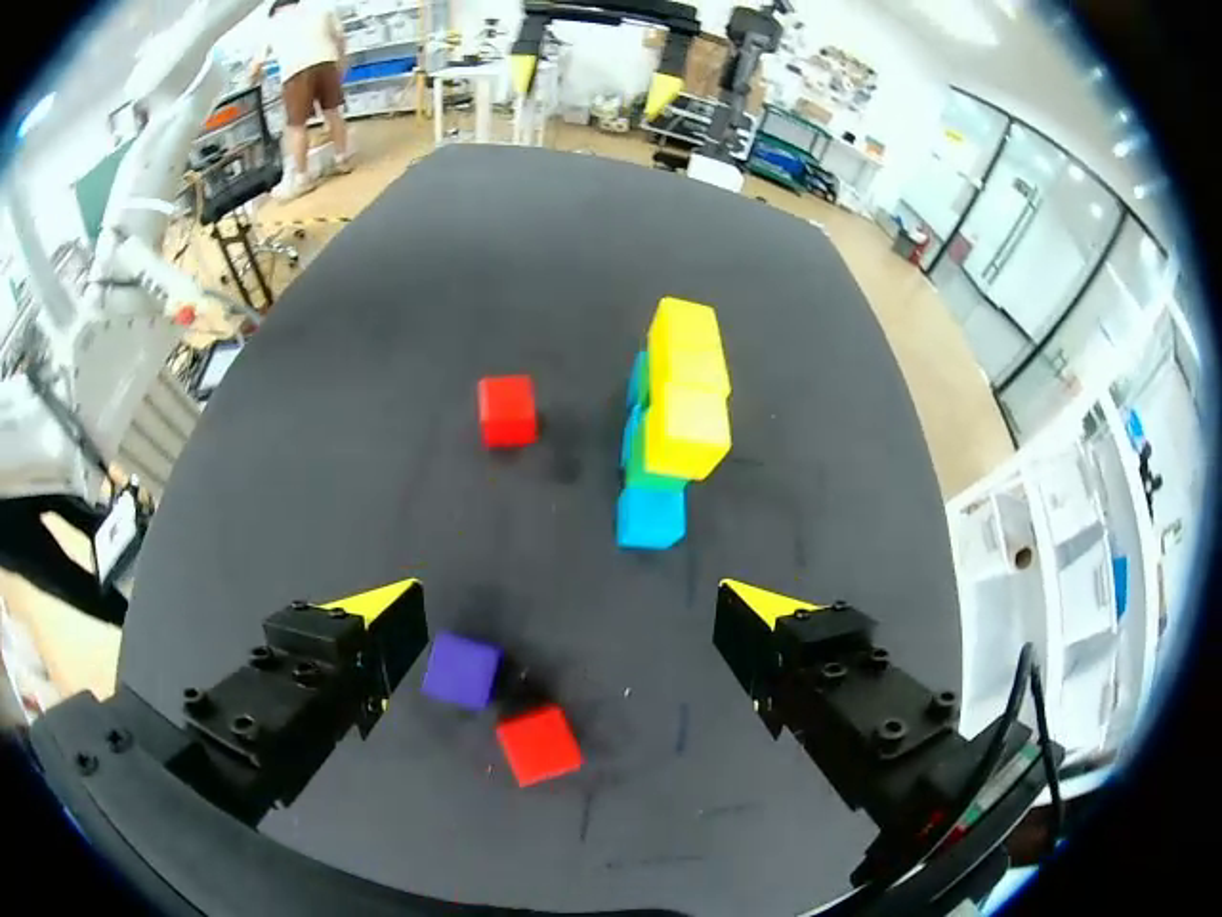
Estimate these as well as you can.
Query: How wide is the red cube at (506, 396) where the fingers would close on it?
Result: It measures about 3.3 centimeters.
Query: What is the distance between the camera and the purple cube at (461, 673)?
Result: Estimated at 15.1 centimeters.
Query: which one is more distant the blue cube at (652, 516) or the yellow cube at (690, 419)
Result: The blue cube is the farther one.
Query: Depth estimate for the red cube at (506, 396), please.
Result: About 23.1 centimeters from the camera.
